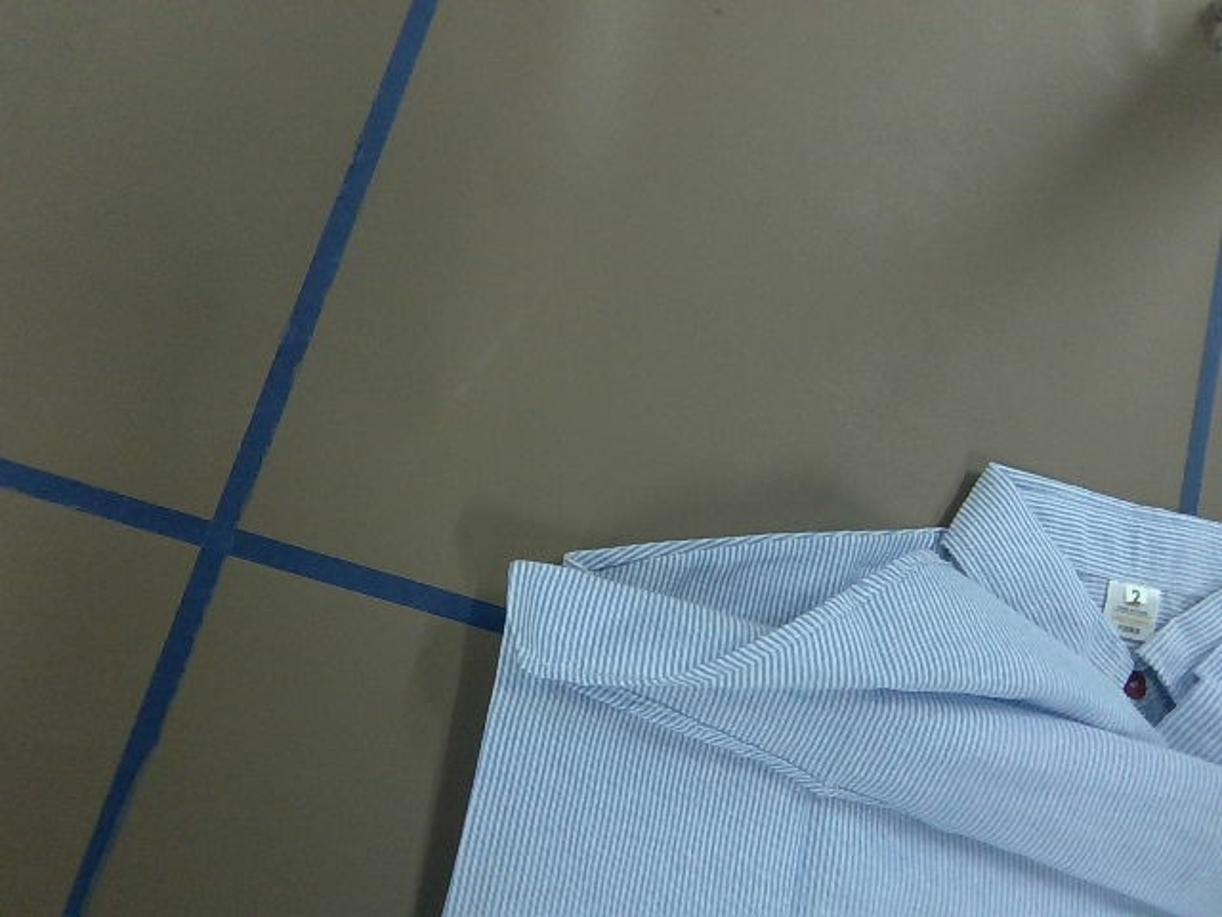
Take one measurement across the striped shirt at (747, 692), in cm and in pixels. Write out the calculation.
Physical size ≈ 25.9 cm
Edges: (494, 693), (1119, 691)
Size in pixels = √((1119 − 494)² + (693 − 691)²) = 625 px
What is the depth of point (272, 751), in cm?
31.7
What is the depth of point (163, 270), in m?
0.33
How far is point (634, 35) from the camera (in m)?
0.39
